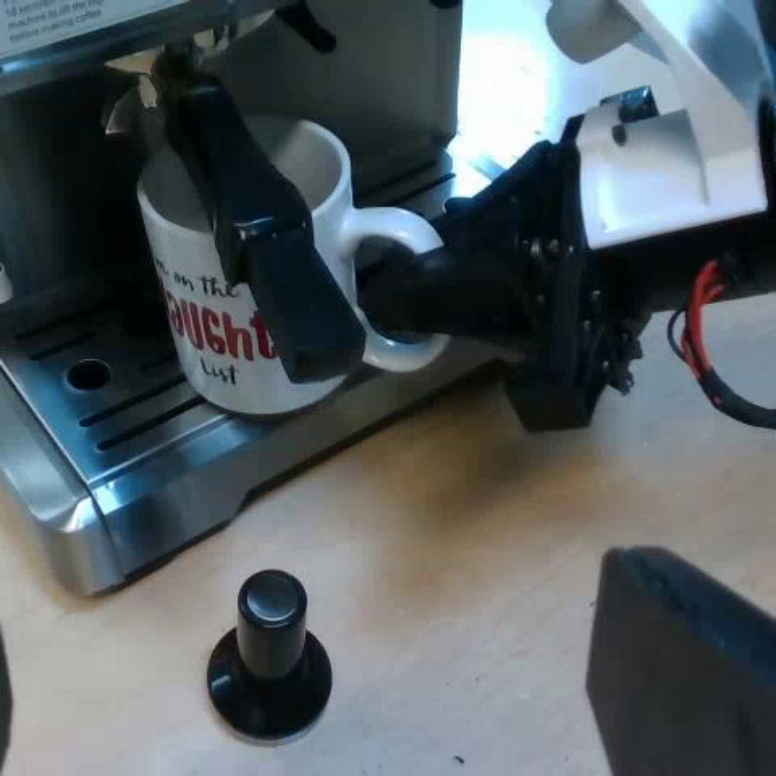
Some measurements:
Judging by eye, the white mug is 14.6 inches from the camera.
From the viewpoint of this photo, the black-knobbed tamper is 13.9 inches away.
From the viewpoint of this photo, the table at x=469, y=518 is 17.8 inches away.
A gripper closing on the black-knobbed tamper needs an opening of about 1.8 inches.
